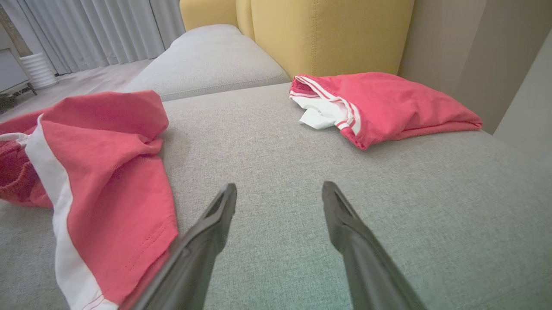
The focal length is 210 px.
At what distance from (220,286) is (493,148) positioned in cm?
33.9

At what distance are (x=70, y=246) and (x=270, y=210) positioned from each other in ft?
0.517

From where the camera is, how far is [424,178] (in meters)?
0.214

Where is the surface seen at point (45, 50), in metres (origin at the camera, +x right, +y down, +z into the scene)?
(-3.392, -1.795, 2.914)

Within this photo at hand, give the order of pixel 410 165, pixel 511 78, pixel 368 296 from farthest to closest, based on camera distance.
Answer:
pixel 511 78, pixel 410 165, pixel 368 296

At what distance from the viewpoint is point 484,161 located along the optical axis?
231 millimetres

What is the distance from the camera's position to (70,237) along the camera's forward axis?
156mm

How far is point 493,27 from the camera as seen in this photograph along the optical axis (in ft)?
1.454

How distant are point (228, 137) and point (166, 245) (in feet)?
0.505

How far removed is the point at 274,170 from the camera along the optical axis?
229 mm

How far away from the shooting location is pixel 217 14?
2.452 metres

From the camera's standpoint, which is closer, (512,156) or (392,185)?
(392,185)

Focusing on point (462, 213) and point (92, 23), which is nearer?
point (462, 213)

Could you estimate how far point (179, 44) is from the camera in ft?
4.270

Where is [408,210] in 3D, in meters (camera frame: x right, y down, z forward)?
(0.119, 0.034, 0.190)

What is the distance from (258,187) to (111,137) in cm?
15.9

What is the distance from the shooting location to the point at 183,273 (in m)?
0.065

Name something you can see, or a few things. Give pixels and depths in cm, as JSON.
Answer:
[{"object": "yellow backrest", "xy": [328, 34], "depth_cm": 55.9}]
